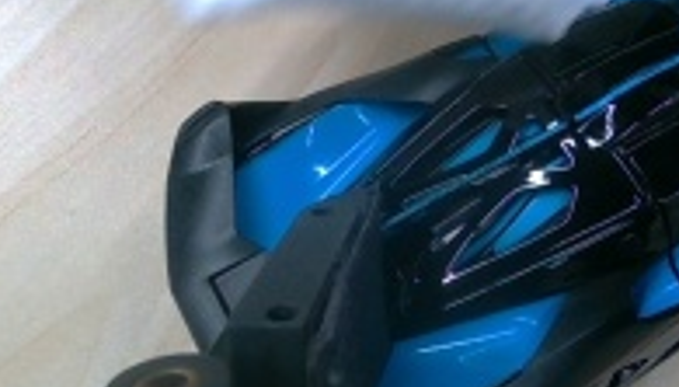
Q1. Is the camera more than 0.04 m away from the spot at (x=510, y=245)? Return a boolean.
A1. True

Q2. For this image, determine the depth of the spot at (x=57, y=193).
A2. 0.162 m

Q3. How far into the scene is the spot at (x=607, y=61), counting from the camera?
A3. 0.103 m

